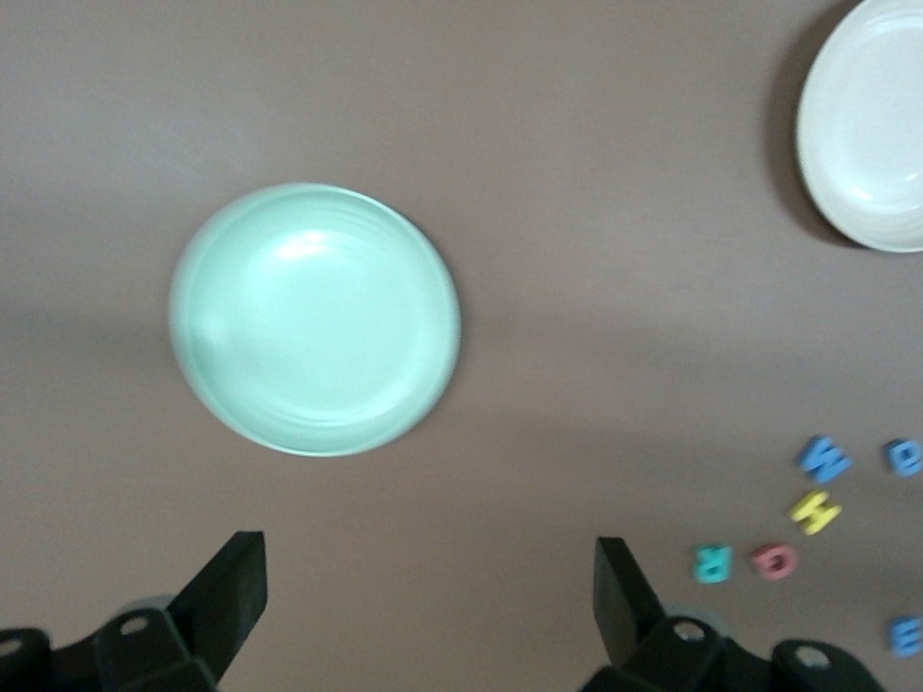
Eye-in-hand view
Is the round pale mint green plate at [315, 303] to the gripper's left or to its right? Horizontally, the round pale mint green plate is offset from the gripper to the left.
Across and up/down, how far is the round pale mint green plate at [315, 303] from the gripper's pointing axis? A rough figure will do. To center the round pale mint green plate at [315, 303] on the tool axis, the gripper moves 104 mm to the left and 76 mm up.
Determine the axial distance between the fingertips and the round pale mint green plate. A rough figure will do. Along where the gripper points, the separation between its tips and the round pale mint green plate is 263 mm.
